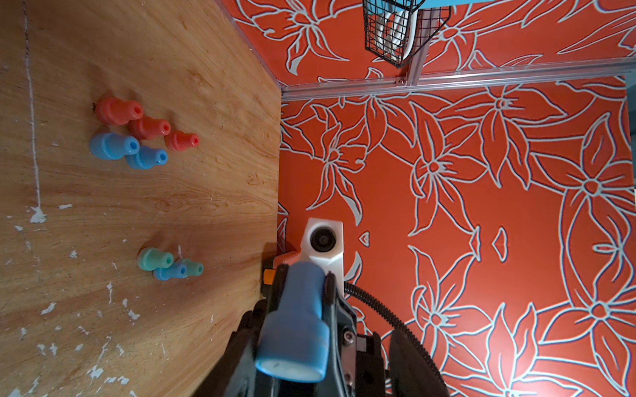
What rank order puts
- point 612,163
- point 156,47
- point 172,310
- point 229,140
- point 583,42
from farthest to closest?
point 612,163 → point 583,42 → point 229,140 → point 172,310 → point 156,47

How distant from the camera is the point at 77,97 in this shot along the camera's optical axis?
0.245 m

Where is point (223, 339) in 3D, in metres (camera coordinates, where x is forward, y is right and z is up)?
(0.480, -0.177, -0.248)

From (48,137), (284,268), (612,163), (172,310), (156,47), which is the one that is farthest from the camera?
(612,163)

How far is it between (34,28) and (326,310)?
31.7 centimetres

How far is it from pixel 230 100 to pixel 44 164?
0.331 meters

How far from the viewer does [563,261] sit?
24.63 inches

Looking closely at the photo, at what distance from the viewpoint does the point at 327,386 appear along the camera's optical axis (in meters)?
0.116

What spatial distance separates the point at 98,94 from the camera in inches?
10.37

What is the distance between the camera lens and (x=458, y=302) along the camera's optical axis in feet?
2.210

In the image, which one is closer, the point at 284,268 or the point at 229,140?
the point at 284,268

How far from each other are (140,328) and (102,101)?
9.66 inches

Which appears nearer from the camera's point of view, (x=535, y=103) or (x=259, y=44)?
(x=259, y=44)

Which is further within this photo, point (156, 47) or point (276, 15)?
point (276, 15)

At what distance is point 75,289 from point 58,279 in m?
0.018

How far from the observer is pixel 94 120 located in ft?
0.851

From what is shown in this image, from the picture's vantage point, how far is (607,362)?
0.582 meters

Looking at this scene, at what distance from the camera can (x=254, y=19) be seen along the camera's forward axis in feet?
1.744

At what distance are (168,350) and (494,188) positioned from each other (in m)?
0.788

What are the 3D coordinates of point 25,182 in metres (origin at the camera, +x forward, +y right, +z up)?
(0.209, -0.238, 0.012)

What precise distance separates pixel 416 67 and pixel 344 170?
319 mm

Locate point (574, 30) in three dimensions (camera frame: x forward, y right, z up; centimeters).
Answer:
(53.4, 54.7, 33.5)

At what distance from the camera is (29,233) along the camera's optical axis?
0.693 ft
